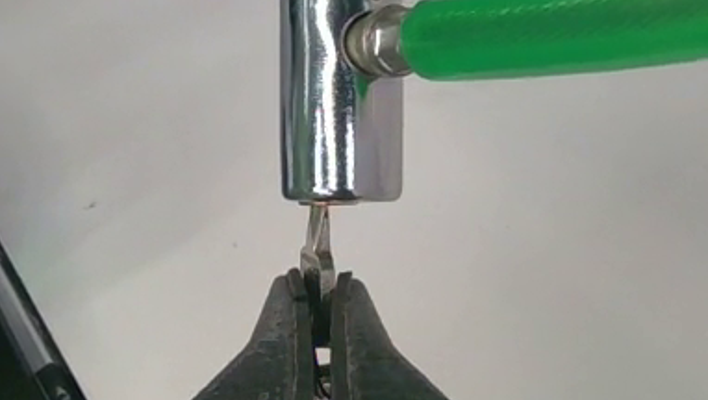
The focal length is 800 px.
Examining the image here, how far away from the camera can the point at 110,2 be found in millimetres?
507

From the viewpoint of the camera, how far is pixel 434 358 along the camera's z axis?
1.124 feet

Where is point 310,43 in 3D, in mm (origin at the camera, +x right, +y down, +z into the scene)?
(-7, -26, 132)

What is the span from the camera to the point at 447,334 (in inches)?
13.67

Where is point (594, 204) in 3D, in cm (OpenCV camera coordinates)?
(11.0, 0.2, 37.2)

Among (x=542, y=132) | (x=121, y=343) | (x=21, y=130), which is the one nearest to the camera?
(x=121, y=343)

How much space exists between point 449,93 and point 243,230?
129 mm

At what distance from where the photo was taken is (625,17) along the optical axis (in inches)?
3.46

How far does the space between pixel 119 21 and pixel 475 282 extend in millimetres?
284

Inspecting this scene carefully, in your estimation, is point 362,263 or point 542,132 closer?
point 362,263

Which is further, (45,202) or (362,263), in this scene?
(45,202)

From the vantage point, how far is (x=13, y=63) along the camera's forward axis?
0.49 m

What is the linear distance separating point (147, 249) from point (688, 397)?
9.98 inches

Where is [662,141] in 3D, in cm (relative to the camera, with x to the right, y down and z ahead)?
(14.7, -2.8, 38.6)

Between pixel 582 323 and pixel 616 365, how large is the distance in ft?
0.07

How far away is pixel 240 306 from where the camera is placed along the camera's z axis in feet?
1.22

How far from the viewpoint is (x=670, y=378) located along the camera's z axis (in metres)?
0.32

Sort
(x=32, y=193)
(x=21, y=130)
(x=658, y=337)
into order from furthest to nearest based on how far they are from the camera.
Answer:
(x=21, y=130)
(x=32, y=193)
(x=658, y=337)

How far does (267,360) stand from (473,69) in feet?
0.15

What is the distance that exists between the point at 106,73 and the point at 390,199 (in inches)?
14.75

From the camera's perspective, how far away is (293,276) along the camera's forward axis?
5.55 inches

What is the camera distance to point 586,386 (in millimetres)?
326

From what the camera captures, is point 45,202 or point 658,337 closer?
point 658,337
